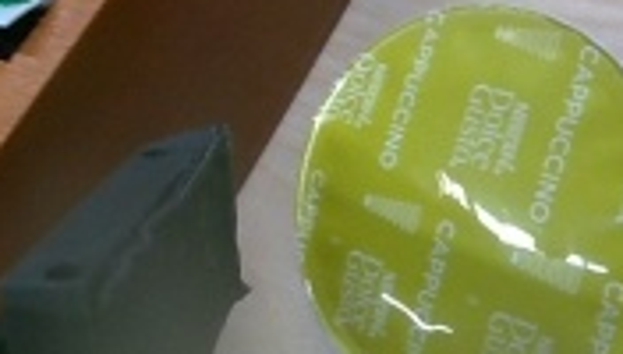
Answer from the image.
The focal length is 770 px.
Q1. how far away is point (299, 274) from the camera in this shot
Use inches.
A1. Roughly 5.5 inches

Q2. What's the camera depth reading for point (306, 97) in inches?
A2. Roughly 6.0 inches

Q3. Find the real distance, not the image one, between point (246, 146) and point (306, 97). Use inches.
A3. Roughly 0.6 inches

